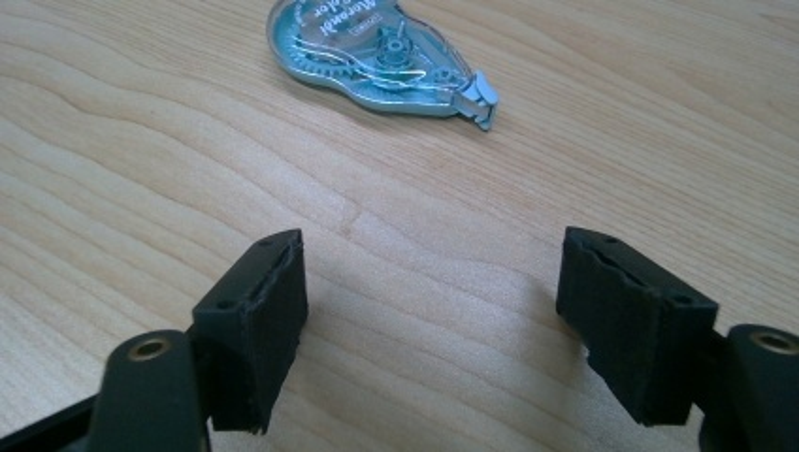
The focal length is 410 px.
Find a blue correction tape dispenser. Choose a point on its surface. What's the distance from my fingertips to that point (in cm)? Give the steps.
Where the fingertips would meet: pixel (431, 249), depth ≈ 11.2 cm
Blue correction tape dispenser: pixel (351, 46), depth ≈ 14.4 cm
Ahead = object depth - fingertip depth = 14.4 - 11.2 = 3.2 cm
Right of the fingertips ≈ -2.6 cm
Down from the fingertips ≈ -7.0 cm
Straight-line distance = sqrt(ahead^2 + right^2 + down^2) = sqrt(3.2^2 + (-2.6)^2 + (-7.0)^2) = 8.1 cm
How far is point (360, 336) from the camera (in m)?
0.103
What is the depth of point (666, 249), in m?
0.117
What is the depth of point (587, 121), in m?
0.142
